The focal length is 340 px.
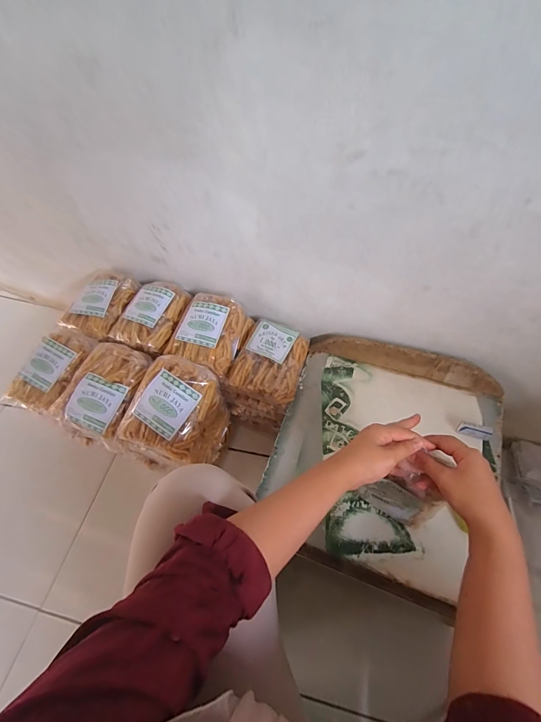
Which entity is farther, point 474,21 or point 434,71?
point 434,71

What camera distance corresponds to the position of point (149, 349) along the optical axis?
0.723 m

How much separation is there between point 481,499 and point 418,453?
0.082m

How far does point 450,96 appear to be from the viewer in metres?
0.371

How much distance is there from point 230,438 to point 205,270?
40.4cm

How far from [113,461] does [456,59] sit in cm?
95.6

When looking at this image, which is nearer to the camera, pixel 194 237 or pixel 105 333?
pixel 194 237

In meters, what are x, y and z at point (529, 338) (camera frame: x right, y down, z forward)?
(0.436, -0.039, 0.570)

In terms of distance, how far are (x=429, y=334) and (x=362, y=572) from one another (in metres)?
0.441

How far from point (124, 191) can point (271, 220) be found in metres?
0.295

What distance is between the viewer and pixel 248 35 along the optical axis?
38.9 centimetres

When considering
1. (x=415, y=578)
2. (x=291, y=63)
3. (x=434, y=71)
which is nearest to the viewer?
(x=434, y=71)

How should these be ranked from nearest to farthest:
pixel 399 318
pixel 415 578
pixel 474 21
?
pixel 474 21 → pixel 415 578 → pixel 399 318

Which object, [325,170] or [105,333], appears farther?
[105,333]

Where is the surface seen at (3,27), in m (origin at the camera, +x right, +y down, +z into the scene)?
(-0.381, -0.477, 0.484)

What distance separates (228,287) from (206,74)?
1.260 ft

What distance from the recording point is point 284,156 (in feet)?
1.574

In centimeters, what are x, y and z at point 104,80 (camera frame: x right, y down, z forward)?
(-23.6, -39.7, 48.0)

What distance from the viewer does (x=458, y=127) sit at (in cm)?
38.9

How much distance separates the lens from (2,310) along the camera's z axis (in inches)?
46.56

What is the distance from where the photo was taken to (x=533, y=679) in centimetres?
29.2

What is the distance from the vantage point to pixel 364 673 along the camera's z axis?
0.591 metres

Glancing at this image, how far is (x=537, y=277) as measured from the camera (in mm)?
490
